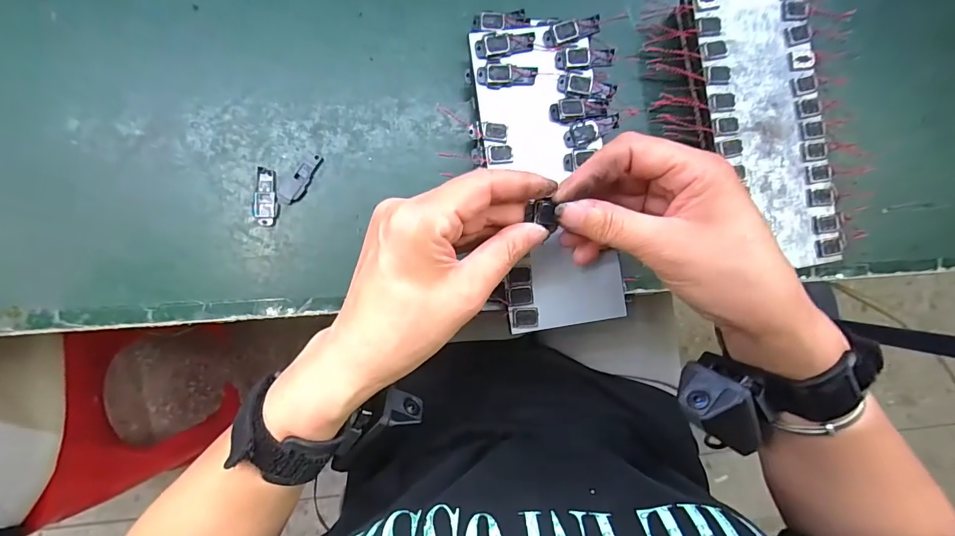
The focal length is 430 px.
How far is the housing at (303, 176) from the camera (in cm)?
30.0
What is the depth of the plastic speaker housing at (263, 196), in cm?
29.7
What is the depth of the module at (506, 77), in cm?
28.5
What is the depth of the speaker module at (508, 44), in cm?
28.4
